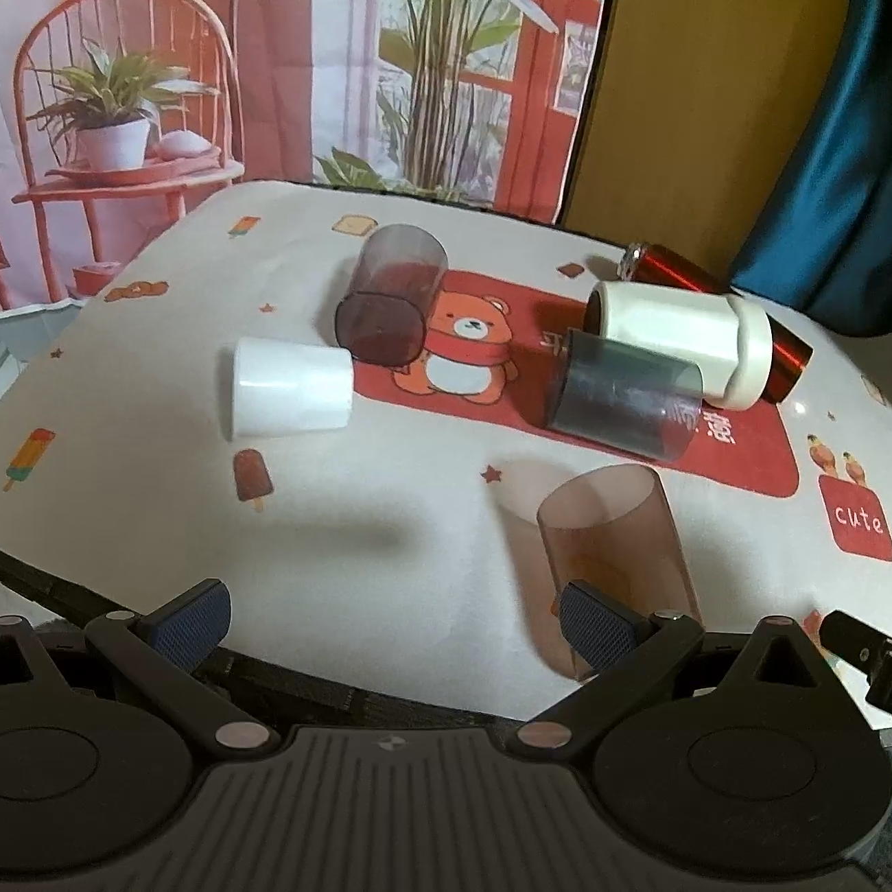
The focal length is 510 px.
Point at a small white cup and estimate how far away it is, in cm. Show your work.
Location: (291, 388)
Endpoints: (232, 388), (353, 388)
Size in the image = 353 - 232 = 121 px
Actual size ≈ 6.5 cm
Depth = focal length × actual size / size in the image = 510 × 6.5 / 121 = 27.4 cm
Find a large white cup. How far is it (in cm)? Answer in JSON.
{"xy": [683, 337], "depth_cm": 30.1}
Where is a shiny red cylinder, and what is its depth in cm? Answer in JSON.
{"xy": [789, 344], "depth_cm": 32.7}
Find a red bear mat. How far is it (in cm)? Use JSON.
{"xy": [741, 447], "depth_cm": 32.9}
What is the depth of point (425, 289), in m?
0.32
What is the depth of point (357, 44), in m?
0.51
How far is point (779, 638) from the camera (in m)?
0.07
